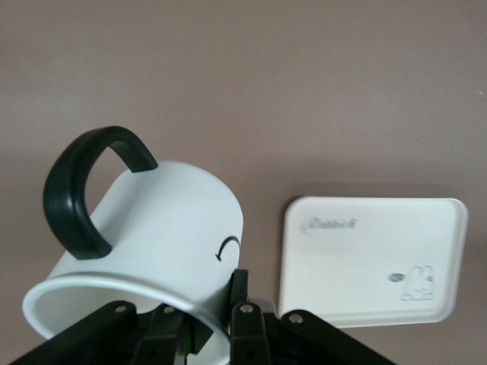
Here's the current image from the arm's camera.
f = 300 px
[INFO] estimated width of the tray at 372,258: 223 millimeters
